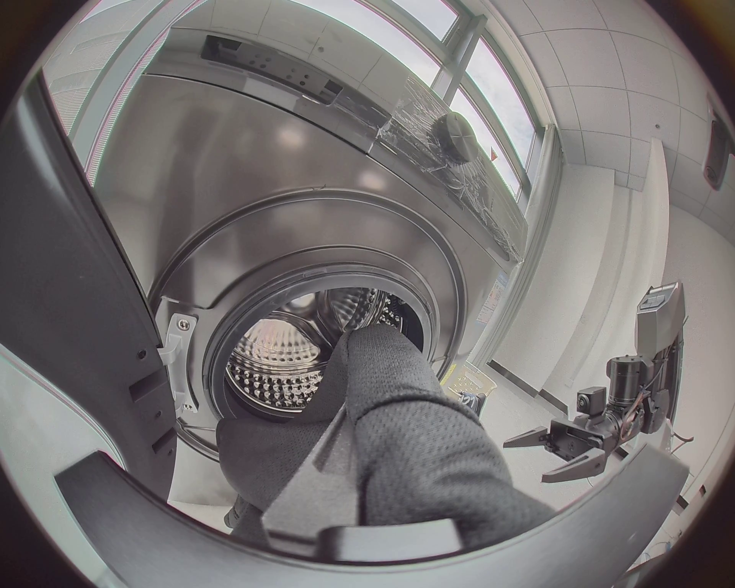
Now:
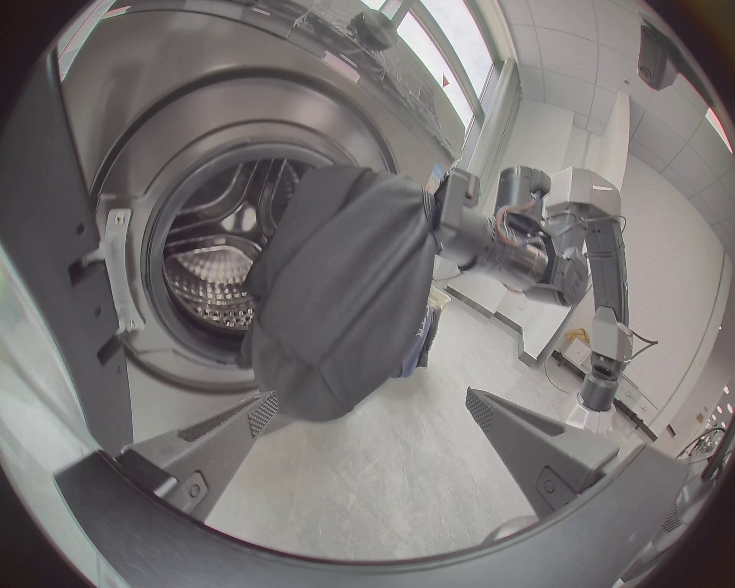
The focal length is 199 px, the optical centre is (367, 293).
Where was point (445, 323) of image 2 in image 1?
[488, 406]
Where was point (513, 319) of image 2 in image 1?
[559, 397]
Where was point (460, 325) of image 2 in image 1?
[503, 406]
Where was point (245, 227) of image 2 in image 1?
[300, 304]
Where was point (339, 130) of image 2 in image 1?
[413, 252]
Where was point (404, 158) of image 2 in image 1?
[470, 272]
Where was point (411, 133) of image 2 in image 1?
[480, 246]
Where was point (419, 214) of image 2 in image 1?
moved
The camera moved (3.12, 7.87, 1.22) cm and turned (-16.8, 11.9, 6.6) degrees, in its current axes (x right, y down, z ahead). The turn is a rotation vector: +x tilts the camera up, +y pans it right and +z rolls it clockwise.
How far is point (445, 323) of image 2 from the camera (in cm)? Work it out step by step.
In image 1: (488, 406)
Lens distortion: too large to triangulate
Estimated depth ≈ 157.4 cm
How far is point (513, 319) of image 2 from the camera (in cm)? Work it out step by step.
In image 1: (559, 397)
Lens distortion: too large to triangulate
Estimated depth ≈ 212.7 cm
